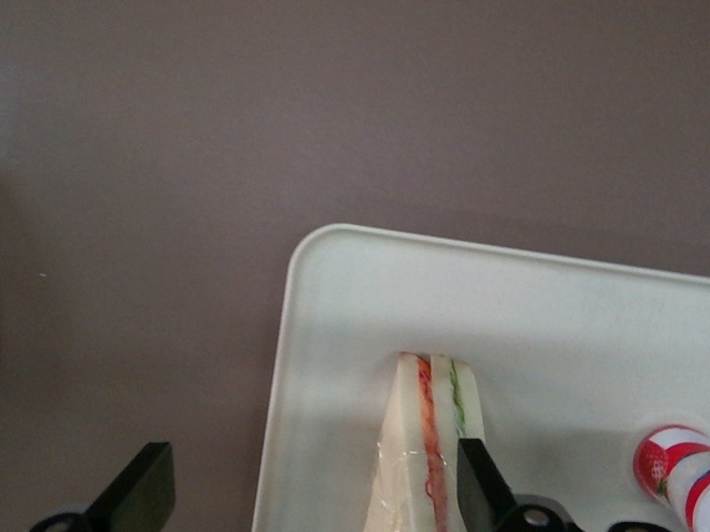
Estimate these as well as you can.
Query: Roughly how far is the tray at [544, 326] from pixel [408, 67] in the actual scene?
Result: Measured in 3D, the distance from the tray at [544, 326] to pixel [408, 67] is 18.3 cm.
Query: Estimate depth: the wrapped wedge at [425, 463].
Result: In this image, the depth of the wrapped wedge at [425, 463] is roughly 25.1 cm.
Query: I need to know which of the tray at [544, 326] and pixel [638, 530] is farther from the camera.
Result: Seen from the camera, of the tray at [544, 326] and pixel [638, 530] the further one is the tray at [544, 326].
Query: Need depth of pixel [473, 404] from the camera.
Result: Relative to the camera, pixel [473, 404] sits at a depth of 28.5 cm.
Query: Camera distance of pixel [505, 334]?
Result: The distance between the lens and pixel [505, 334] is 30.2 cm.
Query: Can you measure pixel [505, 334] to the wrapped wedge at [425, 463]?
Result: Taking depth into account, pixel [505, 334] and the wrapped wedge at [425, 463] are 9.7 cm apart.
Query: What's the distance from my viewpoint to pixel [64, 327]?
Result: From the viewpoint of this photo, pixel [64, 327] is 32.6 cm away.
Query: In this picture, how far from the camera is pixel [408, 67]?
Result: The distance from the camera to pixel [408, 67] is 30.4 cm.
